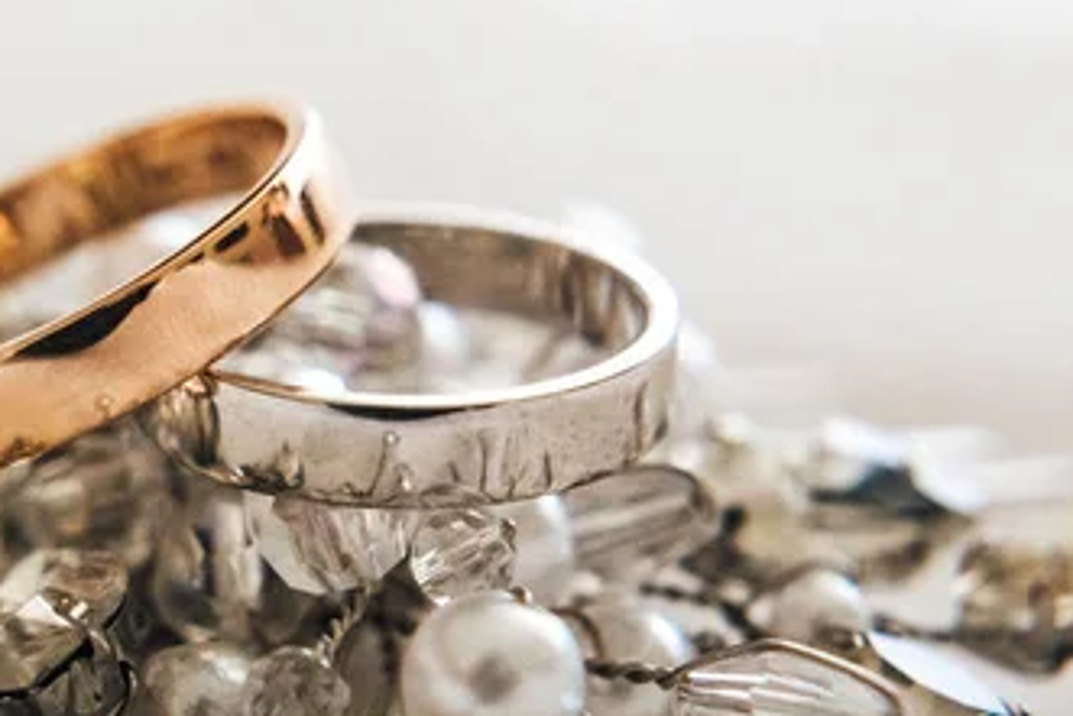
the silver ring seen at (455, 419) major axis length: 1.9 centimetres
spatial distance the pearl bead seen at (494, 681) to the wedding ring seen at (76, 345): 2.1 centimetres
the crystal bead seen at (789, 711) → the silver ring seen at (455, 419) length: 1.5 centimetres
